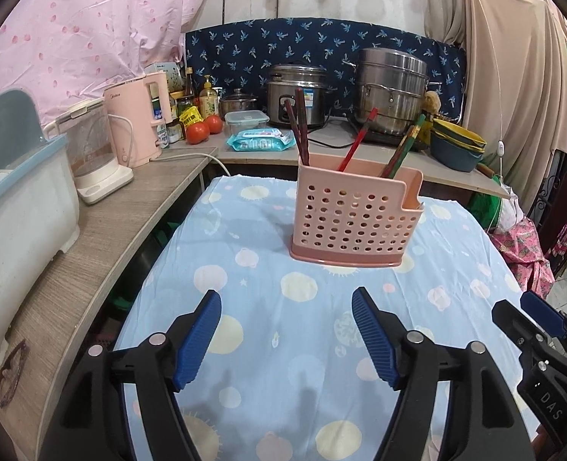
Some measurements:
(1) Need to know how much deeper the pink kettle at 140,119 is than the wooden counter at 106,229. (Unit: cm)
Solution: 15.4 cm.
(2) I'm trying to tell which is farther from the camera, the surface at 386,54 or the blue patterned tablecloth at 284,324.
Solution: The surface at 386,54.
(3) The pink perforated utensil holder at 353,221 — depth? (Unit: cm)
Solution: 30.1 cm.
(4) Camera distance of the steamer pot at 391,92? (Unit: cm)
Solution: 62.7 cm.
(5) Taking depth into account, what's the distance between the blue patterned tablecloth at 284,324 and the pink kettle at 140,119? (Unit: cm)
Solution: 58.9 cm.
(6) Guess how far the surface at 324,130 is from the lens. (Unit: cm)
Solution: 87.3 cm.
